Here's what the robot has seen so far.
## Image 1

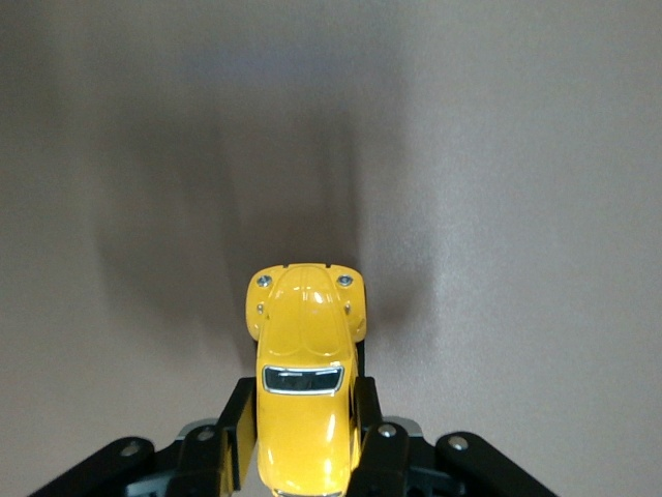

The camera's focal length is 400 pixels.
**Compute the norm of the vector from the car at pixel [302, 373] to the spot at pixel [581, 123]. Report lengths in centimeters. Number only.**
14.3

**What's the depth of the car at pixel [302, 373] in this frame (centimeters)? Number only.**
13.0

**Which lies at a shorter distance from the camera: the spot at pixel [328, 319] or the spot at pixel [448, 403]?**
spot at pixel [328, 319]

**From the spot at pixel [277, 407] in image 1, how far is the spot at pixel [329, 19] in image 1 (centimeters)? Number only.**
14.3

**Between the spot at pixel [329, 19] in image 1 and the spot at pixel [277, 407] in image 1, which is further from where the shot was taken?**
spot at pixel [329, 19] in image 1

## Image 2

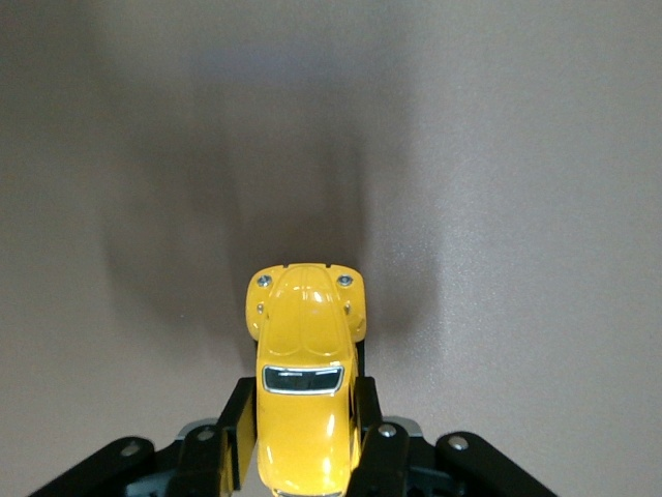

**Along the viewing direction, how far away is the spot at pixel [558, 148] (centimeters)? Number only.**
15.7

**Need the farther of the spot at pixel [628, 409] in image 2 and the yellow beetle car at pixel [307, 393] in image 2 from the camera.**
spot at pixel [628, 409] in image 2

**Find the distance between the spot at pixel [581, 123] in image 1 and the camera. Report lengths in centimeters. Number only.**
15.7

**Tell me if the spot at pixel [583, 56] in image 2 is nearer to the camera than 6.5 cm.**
no

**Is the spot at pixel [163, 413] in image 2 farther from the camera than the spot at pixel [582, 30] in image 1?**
yes

